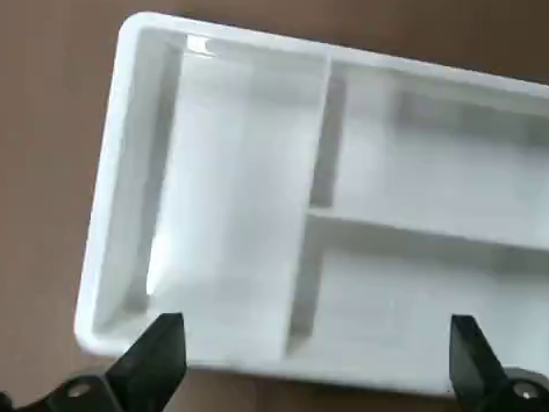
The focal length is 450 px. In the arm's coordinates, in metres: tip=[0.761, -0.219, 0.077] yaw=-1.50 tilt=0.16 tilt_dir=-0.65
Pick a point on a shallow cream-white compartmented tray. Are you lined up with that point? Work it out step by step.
Shallow cream-white compartmented tray: pixel (359, 210)
Going straight down, the gripper lands at: (314, 274)
Error right in the image ≈ 0.022 m
Error up in the image ≈ 0.033 m
Image right, in the arm's axes = (cos(yaw), sin(yaw)) = (cos(-1.50), sin(-1.50)) = (0.071, -0.997)
Image up, in the arm's axes = (-sin(yaw), cos(yaw)) = (0.997, 0.071)
Move = error right × image right + error up × image up = 0.022 × (0.071, -0.997) + 0.033 × (0.997, 0.071) = (0.034, -0.020) m
Target = tip + move = (0.761, -0.219) + (0.034, -0.020) = (0.795, -0.239) m
Distance to move = √(0.034² + (-0.020)²) = 0.039 m
Lined up (within 0.02 m)? 0.039 ≥ 0.02, so no
